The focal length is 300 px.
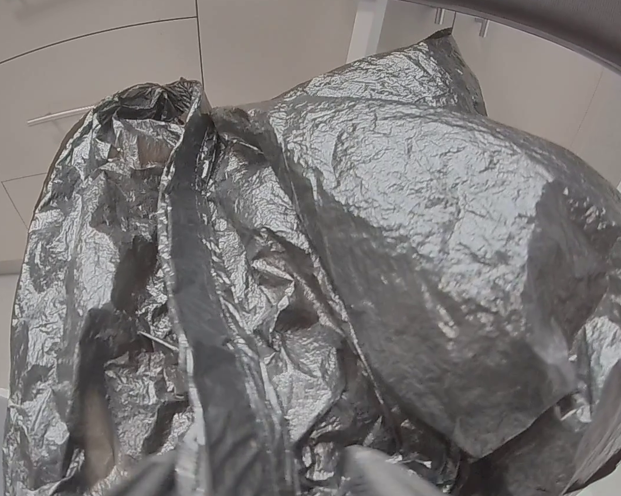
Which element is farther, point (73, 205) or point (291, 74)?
point (291, 74)

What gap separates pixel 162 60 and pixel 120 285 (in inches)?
17.22

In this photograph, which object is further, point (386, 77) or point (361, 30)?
point (361, 30)

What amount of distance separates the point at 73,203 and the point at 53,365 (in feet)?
0.323

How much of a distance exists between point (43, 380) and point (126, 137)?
0.614 ft

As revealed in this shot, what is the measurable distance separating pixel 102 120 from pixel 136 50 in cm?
26.7

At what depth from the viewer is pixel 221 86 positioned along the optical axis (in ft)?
1.434

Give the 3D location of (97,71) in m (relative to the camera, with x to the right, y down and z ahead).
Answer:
(-0.311, -0.287, 0.369)

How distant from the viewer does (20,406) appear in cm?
6.1

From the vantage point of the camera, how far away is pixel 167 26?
0.359m

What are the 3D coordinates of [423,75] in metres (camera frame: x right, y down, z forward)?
(0.095, -0.143, 0.236)

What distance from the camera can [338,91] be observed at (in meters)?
0.237

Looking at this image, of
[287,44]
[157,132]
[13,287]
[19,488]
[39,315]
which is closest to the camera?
[19,488]

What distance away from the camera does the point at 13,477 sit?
46 millimetres

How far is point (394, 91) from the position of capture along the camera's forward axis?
224mm

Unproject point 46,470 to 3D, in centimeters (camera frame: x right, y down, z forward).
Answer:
(-7.2, 6.0, 5.0)

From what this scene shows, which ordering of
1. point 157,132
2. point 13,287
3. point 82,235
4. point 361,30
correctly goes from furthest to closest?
1. point 13,287
2. point 361,30
3. point 157,132
4. point 82,235

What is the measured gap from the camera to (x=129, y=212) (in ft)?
0.451

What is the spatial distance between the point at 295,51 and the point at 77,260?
44.4cm

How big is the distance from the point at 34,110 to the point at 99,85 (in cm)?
13.4

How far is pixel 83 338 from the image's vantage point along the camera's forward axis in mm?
79

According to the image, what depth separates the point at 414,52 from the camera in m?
0.251
